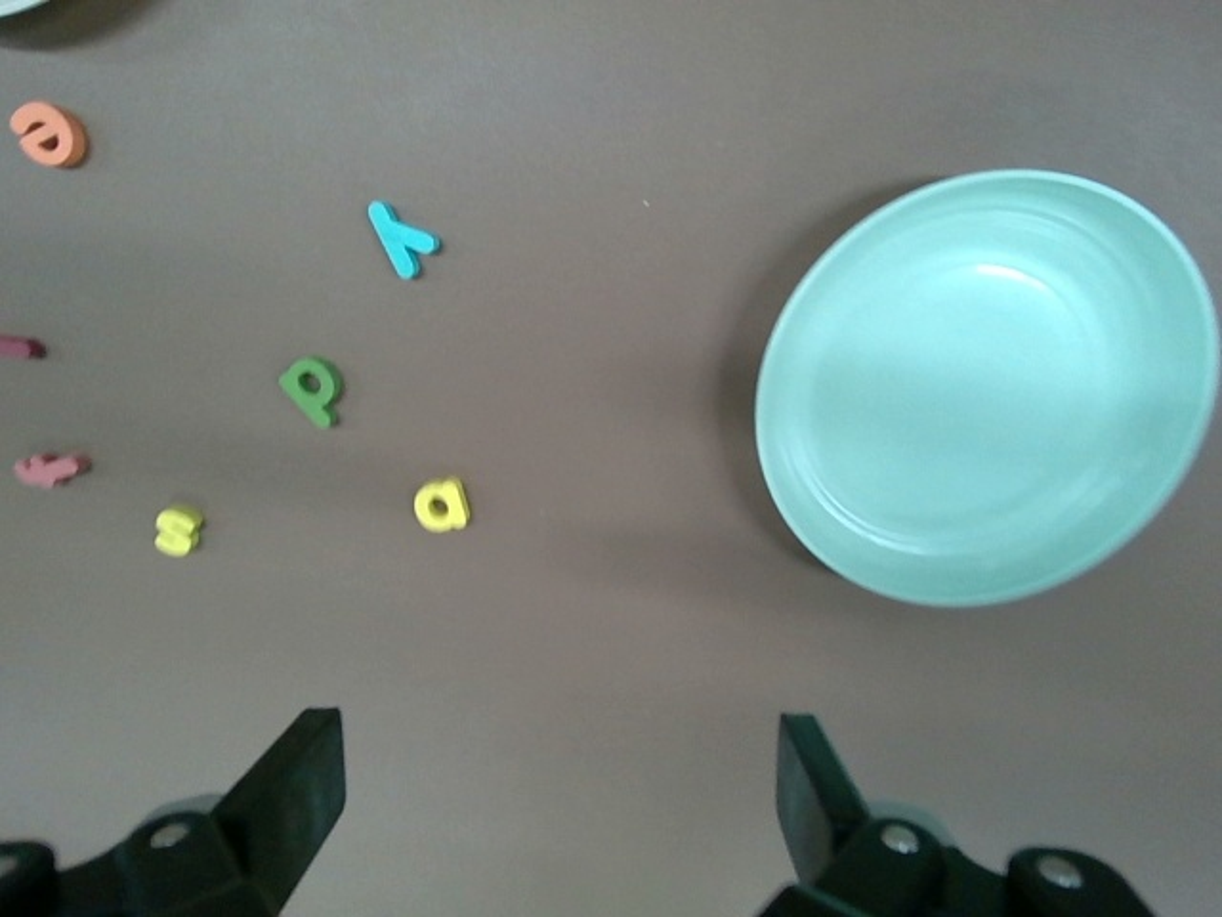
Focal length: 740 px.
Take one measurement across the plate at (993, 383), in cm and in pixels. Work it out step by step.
Actual size ~ 19.8 cm
Edge pixels: (817, 557), (1156, 218)
Size in pixels = sqrt((1156 - 817)**2 + (557 - 218)**2) = 479 px
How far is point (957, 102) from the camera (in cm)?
30.9
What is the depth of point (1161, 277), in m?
0.311
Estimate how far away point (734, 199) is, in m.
0.327
